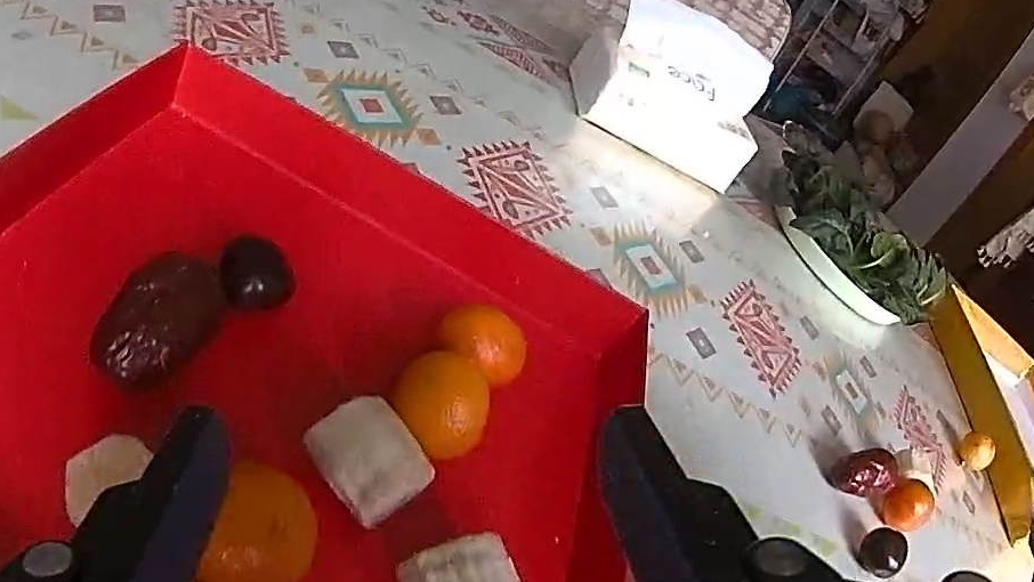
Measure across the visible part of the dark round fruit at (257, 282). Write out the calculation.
Real size ≈ 2.5 cm
Edge pixels: (257, 236), (257, 309)
Size in the image = 309 - 236 = 73 px
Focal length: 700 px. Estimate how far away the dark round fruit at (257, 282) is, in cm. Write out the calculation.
Depth = focal length · real size / size in the image = 700 · 2.5 / 73 = 24.0 cm
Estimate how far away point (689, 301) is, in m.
0.387
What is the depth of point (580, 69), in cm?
53.1
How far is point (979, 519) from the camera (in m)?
0.369
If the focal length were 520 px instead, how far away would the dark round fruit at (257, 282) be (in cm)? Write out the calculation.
Depth = focal length · real size / size in the image = 520 · 2.5 / 73 = 17.8 cm
